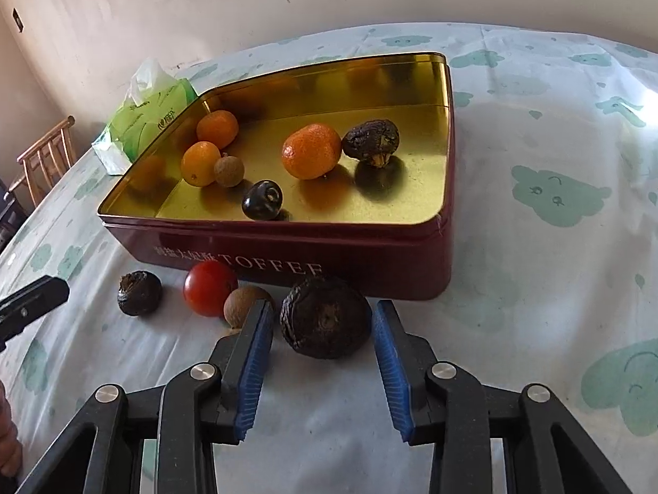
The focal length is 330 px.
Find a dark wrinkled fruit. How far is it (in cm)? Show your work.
Pixel: (324, 316)
Endpoints: (323, 358), (328, 277)
Size in pixels = sqrt((328 - 323)^2 + (358 - 277)^2) = 81 px
Physical size ≈ 3.4 cm
Distance = focal length * physical size / size in pixels = 330 * 3.4 / 81 = 13.9 cm
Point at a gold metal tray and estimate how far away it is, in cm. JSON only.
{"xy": [407, 89], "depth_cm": 24.3}
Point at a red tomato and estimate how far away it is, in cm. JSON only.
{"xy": [212, 280], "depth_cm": 15.9}
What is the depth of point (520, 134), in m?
0.198
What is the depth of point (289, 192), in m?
0.226
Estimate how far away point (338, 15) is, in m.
0.582
